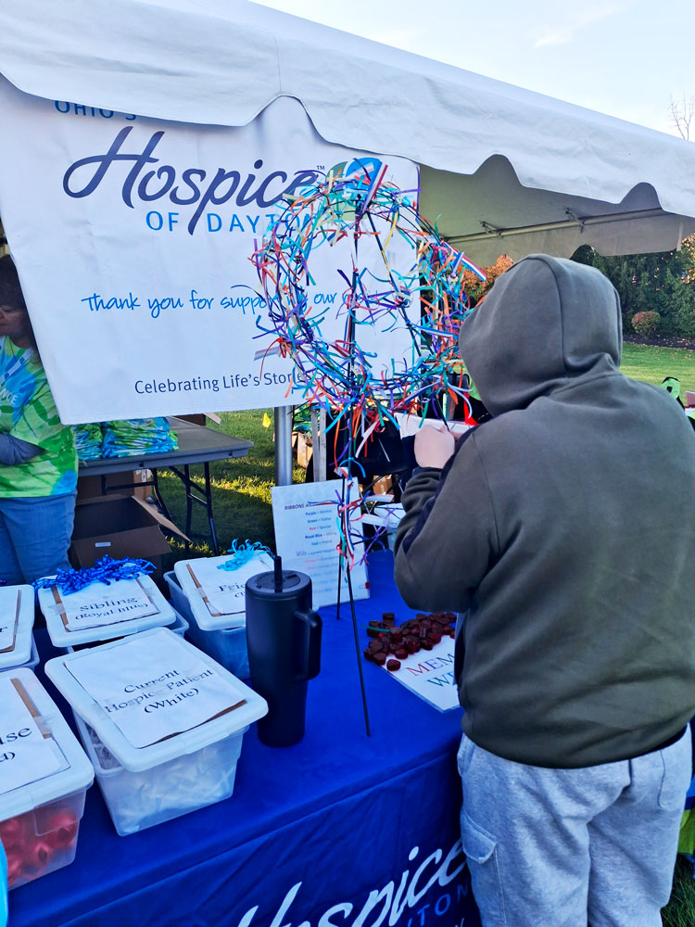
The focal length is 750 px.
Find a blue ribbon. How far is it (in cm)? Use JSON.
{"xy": [95, 574], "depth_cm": 146.9}
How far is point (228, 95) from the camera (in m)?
1.77
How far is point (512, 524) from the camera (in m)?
1.02
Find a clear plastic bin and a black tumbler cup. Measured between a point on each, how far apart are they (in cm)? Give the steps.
Clear plastic bin: pixel (162, 781), depth ≈ 104.0 cm
Black tumbler cup: pixel (283, 650), depth ≈ 113.7 cm
Difference in the image plane ≈ 22.3 cm
Depth difference = 113.7 - 104.0 = 9.7 cm
Straight-line distance = √(difference in the image plane² + depth difference²) = √(22.3² + 9.7²) = 24.3 cm
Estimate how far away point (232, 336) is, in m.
2.00
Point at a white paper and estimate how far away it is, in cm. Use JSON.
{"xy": [153, 686], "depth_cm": 112.0}
